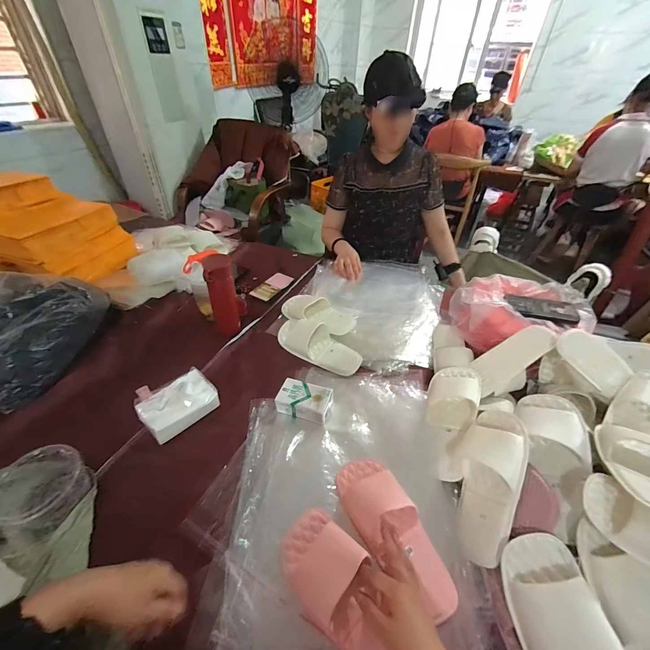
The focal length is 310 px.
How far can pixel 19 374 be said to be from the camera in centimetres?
60.5

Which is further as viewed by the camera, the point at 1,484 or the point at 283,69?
the point at 283,69

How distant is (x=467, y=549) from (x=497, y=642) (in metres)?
0.101

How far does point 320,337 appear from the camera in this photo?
782 millimetres

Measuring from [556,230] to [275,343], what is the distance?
2.142 metres

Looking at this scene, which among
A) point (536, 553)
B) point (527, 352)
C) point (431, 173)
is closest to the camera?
point (536, 553)

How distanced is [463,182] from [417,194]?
4.130 feet

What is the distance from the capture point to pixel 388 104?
2.925 feet

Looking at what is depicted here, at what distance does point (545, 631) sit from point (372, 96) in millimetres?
1190

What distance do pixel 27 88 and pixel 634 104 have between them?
10.639 feet

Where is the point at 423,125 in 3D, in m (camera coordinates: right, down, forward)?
(0.721, -1.463, 2.279)

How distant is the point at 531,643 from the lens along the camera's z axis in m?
0.372

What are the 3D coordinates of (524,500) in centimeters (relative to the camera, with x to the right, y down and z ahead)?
(29.6, 26.1, 46.2)

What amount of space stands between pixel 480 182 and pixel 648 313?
1.324 metres

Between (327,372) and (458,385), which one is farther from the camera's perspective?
(327,372)

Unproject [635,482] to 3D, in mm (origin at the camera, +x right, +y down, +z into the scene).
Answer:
(423, 214, 422)

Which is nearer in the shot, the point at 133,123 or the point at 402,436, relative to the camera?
the point at 402,436

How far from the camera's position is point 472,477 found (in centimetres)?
51.8

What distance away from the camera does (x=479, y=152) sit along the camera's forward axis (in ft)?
6.358

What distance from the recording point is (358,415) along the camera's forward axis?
0.637m

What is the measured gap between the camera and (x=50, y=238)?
0.871 m

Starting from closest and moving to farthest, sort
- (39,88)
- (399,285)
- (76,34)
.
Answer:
(399,285) → (76,34) → (39,88)

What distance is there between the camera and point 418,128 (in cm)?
227.1
